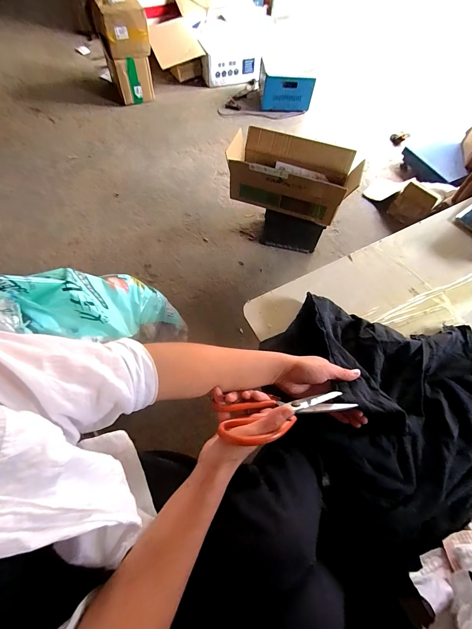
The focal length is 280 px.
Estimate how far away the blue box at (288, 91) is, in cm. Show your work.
Edge pixels: (260, 91), (313, 91)
Real size ~ 27.1 cm
Size in pixels = 313 - 260 = 53 px
Depth = focal length * real size / size in pixels = 280 * 27.1 / 53 = 143.2 cm
